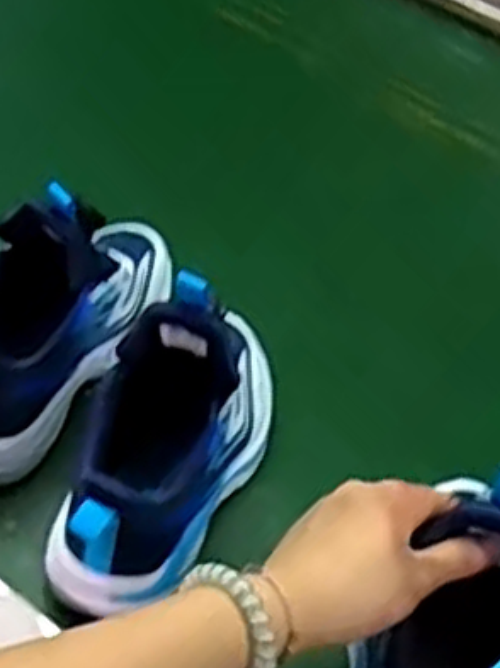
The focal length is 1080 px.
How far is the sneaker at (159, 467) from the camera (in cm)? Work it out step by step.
Edges: (240, 315), (79, 616)
True span across the line of sight: about 19.5 cm
Apparent span = sqrt((240 - 79)^2 + (616 - 315)^2) = 341 px
Distance = focal length * true span / apparent span = 1080 * 19.5 / 341 = 61.8 cm
